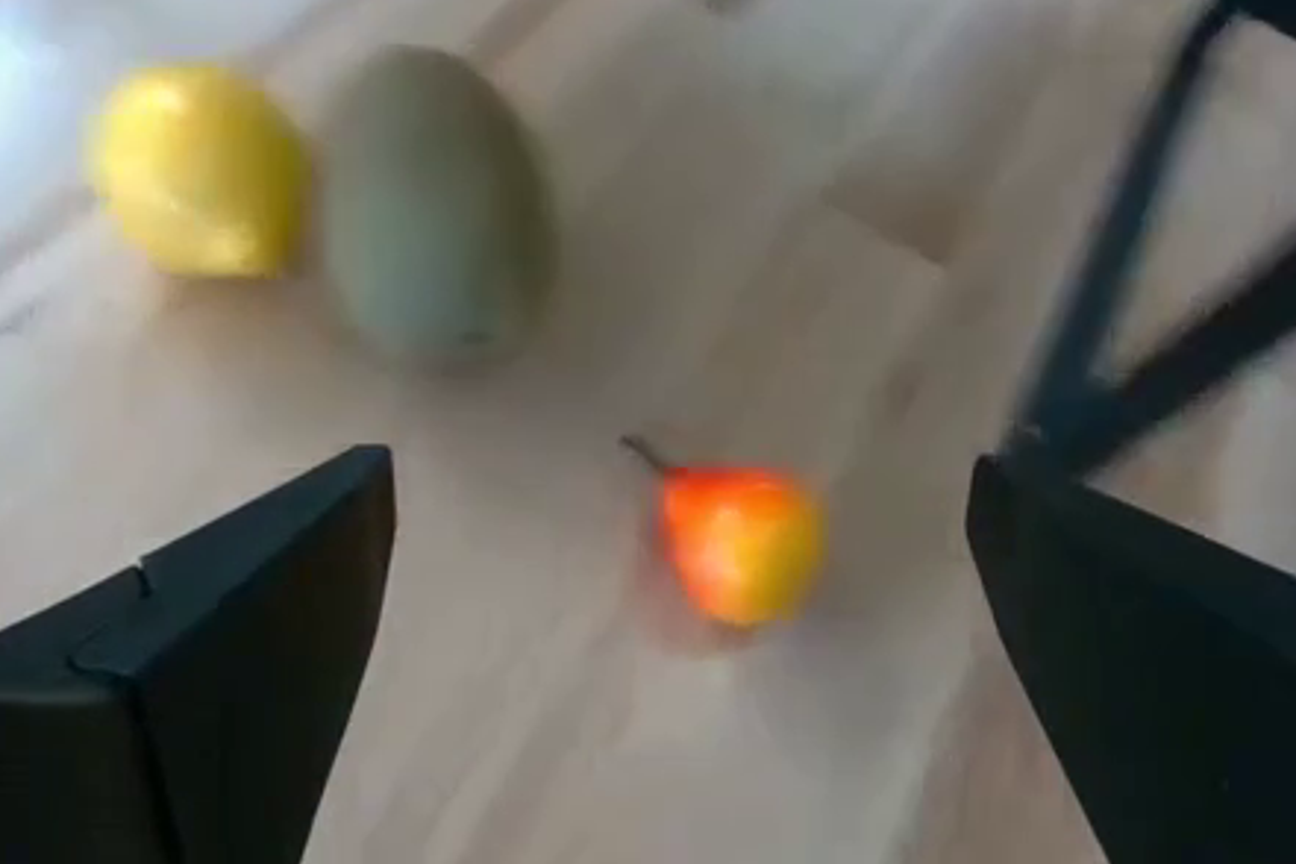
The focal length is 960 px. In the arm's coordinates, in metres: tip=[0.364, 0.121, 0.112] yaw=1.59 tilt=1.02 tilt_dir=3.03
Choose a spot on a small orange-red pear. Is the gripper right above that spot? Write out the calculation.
Small orange-red pear: at (739, 542)
Spot straight below the gripper: (556, 739)
Error right in the image: about 0.030 m
Error up in the image: about 0.030 m
Image right, in the arm's axes = (cos(yaw), sin(yaw)) = (cos(1.59), sin(1.59)) = (-0.019, 1.000)
Image up, in the arm's axes = (-sin(yaw), cos(yaw)) = (-1.000, -0.019)
Move = error right * image right + error up * image up = 0.030 * (-0.019, 1.000) + 0.030 * (-1.000, -0.019) = (-0.031, 0.029) m
Target = tip + move = (0.364, 0.121) + (-0.031, 0.029) = (0.333, 0.150) m
Distance to move = sqrt((-0.031)^2 + 0.029^2) = 0.042 m
Lined up (within 0.02 m)? 0.042 >= 0.02, so no
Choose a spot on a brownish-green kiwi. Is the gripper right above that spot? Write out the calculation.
Brownish-green kiwi: at (436, 204)
Spot straight below the gripper: (556, 739)
Error right in the image: about -0.035 m
Error up in the image: about 0.084 m
Image right, in the arm's axes = (cos(yaw), sin(yaw)) = (cos(1.59), sin(1.59)) = (-0.019, 1.000)
Image up, in the arm's axes = (-sin(yaw), cos(yaw)) = (-1.000, -0.019)
Move = error right * image right + error up * image up = -0.035 * (-0.019, 1.000) + 0.084 * (-1.000, -0.019) = (-0.083, -0.037) m
Target = tip + move = (0.364, 0.121) + (-0.083, -0.037) = (0.281, 0.084) m
Distance to move = sqrt((-0.083)^2 + (-0.037)^2) = 0.091 m
Lined up (within 0.02 m)? 0.091 >= 0.02, so no
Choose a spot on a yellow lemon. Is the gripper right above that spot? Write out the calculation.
Yellow lemon: at (198, 168)
Spot straight below the gripper: (556, 739)
Error right in the image: about -0.083 m
Error up in the image: about 0.094 m
Image right, in the arm's axes = (cos(yaw), sin(yaw)) = (cos(1.59), sin(1.59)) = (-0.019, 1.000)
Image up, in the arm's axes = (-sin(yaw), cos(yaw)) = (-1.000, -0.019)
Move = error right * image right + error up * image up = -0.083 * (-0.019, 1.000) + 0.094 * (-1.000, -0.019) = (-0.092, -0.085) m
Target = tip + move = (0.364, 0.121) + (-0.092, -0.085) = (0.272, 0.036) m
Distance to move = sqrt((-0.092)^2 + (-0.085)^2) = 0.125 m
Lined up (within 0.02 m)? 0.125 >= 0.02, so no
